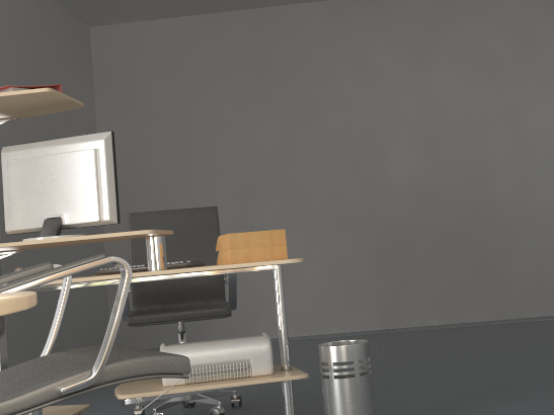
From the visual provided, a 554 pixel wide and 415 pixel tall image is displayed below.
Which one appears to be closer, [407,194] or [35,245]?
[35,245]

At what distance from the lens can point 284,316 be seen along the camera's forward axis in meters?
3.71

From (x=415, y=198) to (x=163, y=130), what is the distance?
2350 mm

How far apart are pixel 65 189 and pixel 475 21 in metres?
5.15

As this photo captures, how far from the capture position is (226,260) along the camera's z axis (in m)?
3.51

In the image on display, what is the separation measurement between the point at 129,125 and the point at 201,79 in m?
0.78

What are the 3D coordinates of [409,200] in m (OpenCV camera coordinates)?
(1.16, -0.06, 7.84)

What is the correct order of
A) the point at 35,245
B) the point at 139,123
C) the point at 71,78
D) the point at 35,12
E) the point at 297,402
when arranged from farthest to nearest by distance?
the point at 139,123 → the point at 71,78 → the point at 35,12 → the point at 297,402 → the point at 35,245

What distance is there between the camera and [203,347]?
355 cm

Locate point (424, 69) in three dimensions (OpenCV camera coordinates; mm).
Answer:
(1309, -1224, 7860)

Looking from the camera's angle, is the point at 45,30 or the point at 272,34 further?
the point at 272,34

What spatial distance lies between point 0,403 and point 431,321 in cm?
616

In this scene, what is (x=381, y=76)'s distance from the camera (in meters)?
7.91

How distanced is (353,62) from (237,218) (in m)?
1.74

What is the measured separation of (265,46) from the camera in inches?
317

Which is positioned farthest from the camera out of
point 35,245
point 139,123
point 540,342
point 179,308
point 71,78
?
point 139,123

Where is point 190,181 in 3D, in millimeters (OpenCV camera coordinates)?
(-771, -234, 8101)

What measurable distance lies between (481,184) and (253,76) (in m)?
2.24

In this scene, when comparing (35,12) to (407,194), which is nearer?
(35,12)

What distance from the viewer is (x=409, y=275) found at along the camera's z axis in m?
7.81

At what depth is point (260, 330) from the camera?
26.1ft

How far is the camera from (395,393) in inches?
181

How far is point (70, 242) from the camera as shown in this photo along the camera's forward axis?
3.59m
